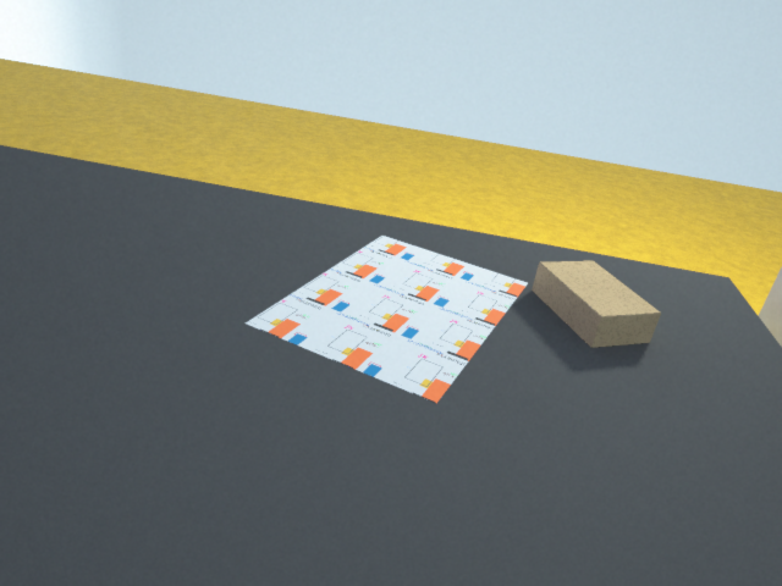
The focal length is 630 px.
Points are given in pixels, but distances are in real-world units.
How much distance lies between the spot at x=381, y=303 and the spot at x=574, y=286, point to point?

~22.0 centimetres

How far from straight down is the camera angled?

~62°

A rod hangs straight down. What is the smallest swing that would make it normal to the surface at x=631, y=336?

~90°

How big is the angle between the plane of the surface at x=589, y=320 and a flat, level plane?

~90°

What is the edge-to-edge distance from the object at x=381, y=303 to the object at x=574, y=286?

~0.9 centimetres

